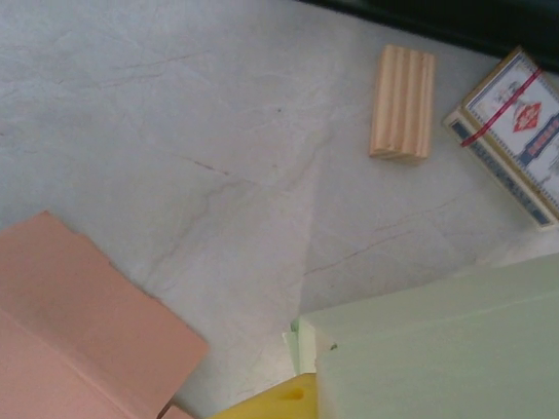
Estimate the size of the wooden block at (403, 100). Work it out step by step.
Actual span ≈ 6.1 cm
Edge pixels: (398, 160), (409, 49)
Apparent span = √((409 - 398)² + (160 - 49)²) = 112 px
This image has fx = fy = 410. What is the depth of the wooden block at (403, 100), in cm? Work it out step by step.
Depth = focal length · actual span / apparent span = 410 · 6.1 / 112 = 22.3 cm
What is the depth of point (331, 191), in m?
0.213
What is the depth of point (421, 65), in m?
0.218
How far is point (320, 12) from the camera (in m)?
0.225
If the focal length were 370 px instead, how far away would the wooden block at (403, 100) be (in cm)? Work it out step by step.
Depth = focal length · actual span / apparent span = 370 · 6.1 / 112 = 20.2 cm
